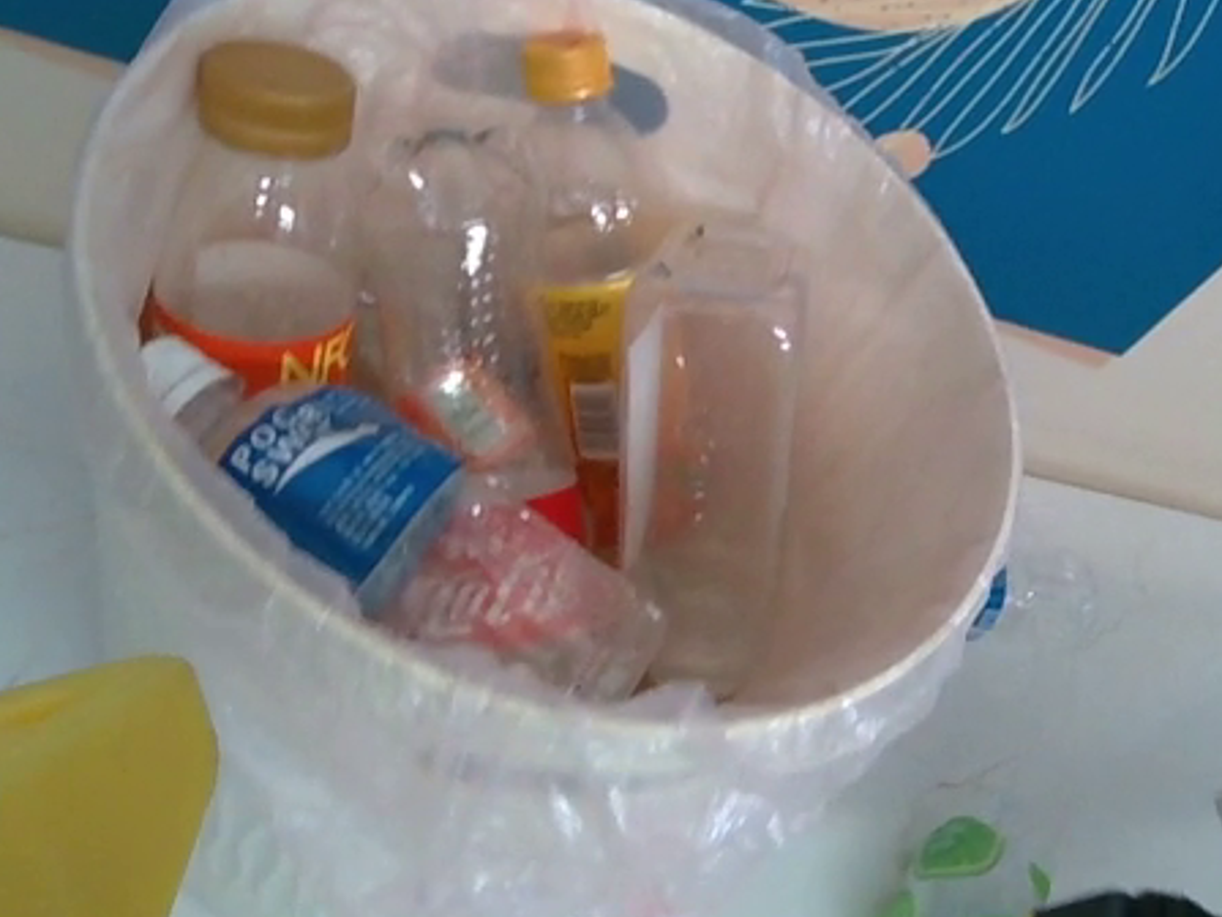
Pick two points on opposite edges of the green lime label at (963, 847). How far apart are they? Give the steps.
Actual size: about 3.7 cm
Opposite edges: (923, 847), (1002, 847)
Size in the image = 1002 - 923 = 79 px
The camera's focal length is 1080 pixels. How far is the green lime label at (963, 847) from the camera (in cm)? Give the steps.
Depth = focal length * actual size / size in the image = 1080 * 3.7 / 79 = 50.6 cm
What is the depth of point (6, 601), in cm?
44.3
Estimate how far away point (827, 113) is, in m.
0.39
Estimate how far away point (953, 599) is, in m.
0.27
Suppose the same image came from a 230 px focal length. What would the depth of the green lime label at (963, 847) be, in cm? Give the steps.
Depth = focal length * actual size / size in the image = 230 * 3.7 / 79 = 10.8 cm
